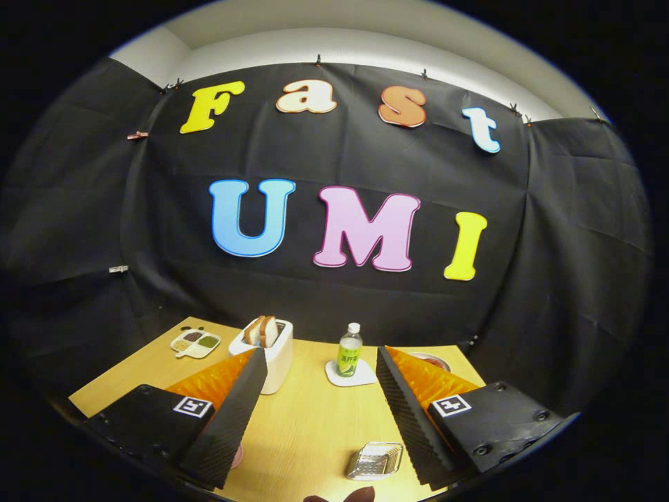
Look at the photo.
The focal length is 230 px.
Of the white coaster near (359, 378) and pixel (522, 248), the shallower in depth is the white coaster near (359, 378).
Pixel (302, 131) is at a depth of 70.6 centimeters.
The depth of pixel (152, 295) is 83.7 centimeters.
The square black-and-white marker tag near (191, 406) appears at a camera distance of 5.6 centimeters.
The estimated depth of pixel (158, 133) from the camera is 65.5 centimeters.
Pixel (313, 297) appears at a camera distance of 81.2 centimeters.
